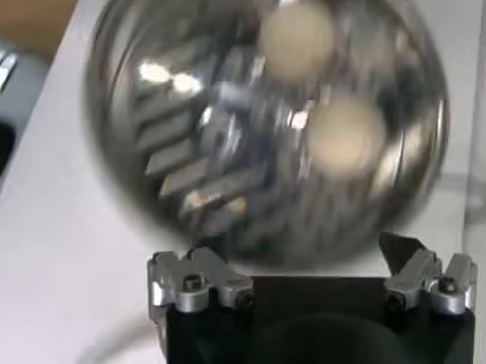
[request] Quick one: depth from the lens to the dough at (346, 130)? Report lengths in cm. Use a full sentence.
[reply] Measured from the camera, the dough at (346, 130) is 35.1 centimeters away.
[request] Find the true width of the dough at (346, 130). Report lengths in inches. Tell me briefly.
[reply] The dough at (346, 130) is roughly 2.9 inches across.
